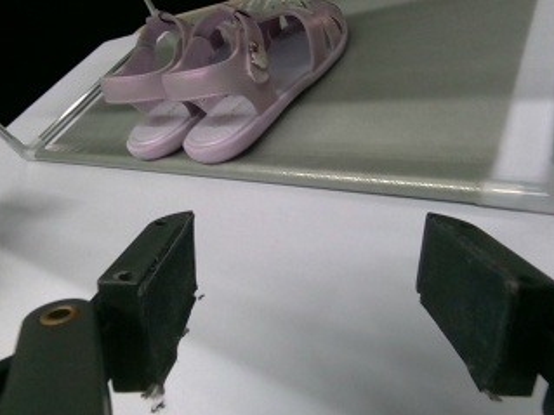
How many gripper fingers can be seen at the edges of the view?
Two fingers
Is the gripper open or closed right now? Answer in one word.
Open
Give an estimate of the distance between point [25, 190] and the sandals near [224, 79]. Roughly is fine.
0.28m
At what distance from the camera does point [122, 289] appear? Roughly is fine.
0.07m
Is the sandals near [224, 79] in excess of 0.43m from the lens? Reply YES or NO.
NO
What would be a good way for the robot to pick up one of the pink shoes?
Grip it gently by a strap
